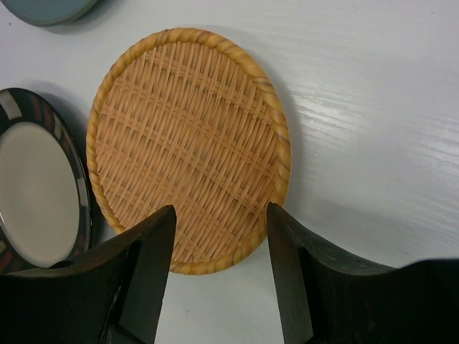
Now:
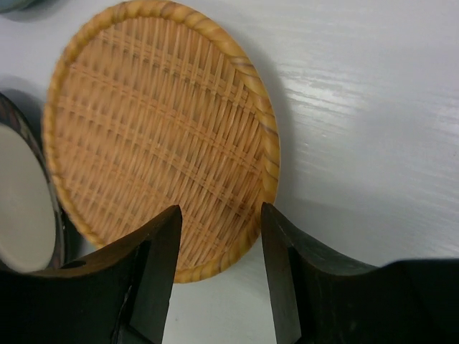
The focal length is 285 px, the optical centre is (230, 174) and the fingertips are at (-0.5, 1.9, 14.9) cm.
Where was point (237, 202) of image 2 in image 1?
[251, 202]
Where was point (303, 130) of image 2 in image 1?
[313, 142]
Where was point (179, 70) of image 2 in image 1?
[208, 86]
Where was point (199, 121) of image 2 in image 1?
[222, 130]
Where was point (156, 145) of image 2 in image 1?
[183, 150]
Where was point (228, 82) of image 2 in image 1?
[250, 97]
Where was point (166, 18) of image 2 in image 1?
[200, 44]
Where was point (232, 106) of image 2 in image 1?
[252, 118]
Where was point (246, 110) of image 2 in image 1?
[264, 122]
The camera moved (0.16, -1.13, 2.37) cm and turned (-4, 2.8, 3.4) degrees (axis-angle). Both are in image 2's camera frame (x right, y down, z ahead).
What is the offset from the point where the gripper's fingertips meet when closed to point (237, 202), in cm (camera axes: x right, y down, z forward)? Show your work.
Same point in image 1: (251, 202)
Lens distortion: small
With the camera's turn undone = (251, 202) rotated by (4, -2.8, -3.4) degrees = (238, 181)
Parallax in y = 181 - 202 = -21 px
Pixels from centre = 181 - 174 = 7 px
Depth = (focal length × move down - pixels from centre × move ahead) / parallax = (285 × (-1.13) - 7 × 2.37) / (-21) = (-322.05 - 16.59) / (-21) = -338.64 / (-21) = 16.1 cm
Right of the camera = (x - centre x) × depth / focal length = (237 - 230) × 16.1 / 285 = 0.4 cm
Down from the camera = (y - centre y) × depth / focal length = (202 - 174) × 16.1 / 285 = 1.6 cm
Offset = (right, down, depth) - fingertips = (0.4, 1.6, 16.1) - (-0.5, 1.9, 14.9) = (0.9, -0.3, 1.2) cm
Would the fingertips close on that exact spot? maybe
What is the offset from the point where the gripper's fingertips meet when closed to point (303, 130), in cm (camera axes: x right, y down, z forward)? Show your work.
Same point in image 1: (313, 142)
Lens distortion: small
With the camera's turn undone = (313, 142) rotated by (4, -2.8, -3.4) degrees = (296, 118)
Parallax in y = 118 - 130 = -12 px
Pixels from centre = 118 - 174 = -56 px
Depth = (focal length × move down - pixels from centre × move ahead) / parallax = (285 × (-1.13) - (-56) × 2.37) / (-12) = (-322.05 - (-132.72)) / (-12) = -189.33 / (-12) = 15.8 cm
Right of the camera = (x - centre x) × depth / focal length = (303 - 230) × 15.8 / 285 = 4.0 cm
Down from the camera = (y - centre y) × depth / focal length = (130 - 174) × 15.8 / 285 = -2.4 cm
Offset = (right, down, depth) - fingertips = (4.0, -2.4, 15.8) - (-0.5, 1.9, 14.9) = (4.5, -4.3, 0.9) cm
Would the fingertips close on that exact spot? no
